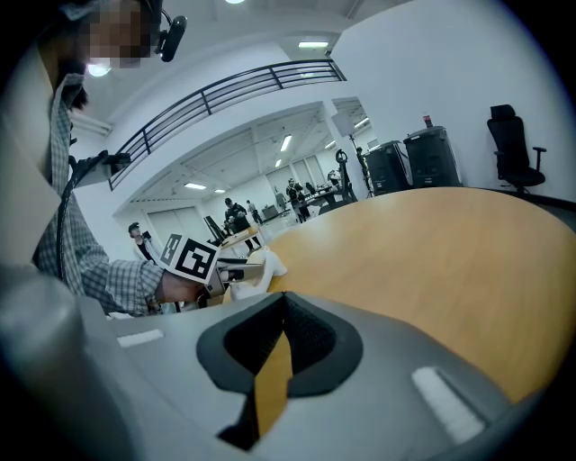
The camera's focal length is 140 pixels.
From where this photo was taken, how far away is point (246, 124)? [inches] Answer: 72.5
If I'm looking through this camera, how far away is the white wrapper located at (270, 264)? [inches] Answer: 11.4
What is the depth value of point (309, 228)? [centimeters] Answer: 57.1
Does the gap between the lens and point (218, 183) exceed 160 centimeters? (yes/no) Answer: Yes
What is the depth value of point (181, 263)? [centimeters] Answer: 16.1
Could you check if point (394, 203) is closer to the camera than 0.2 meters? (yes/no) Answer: No
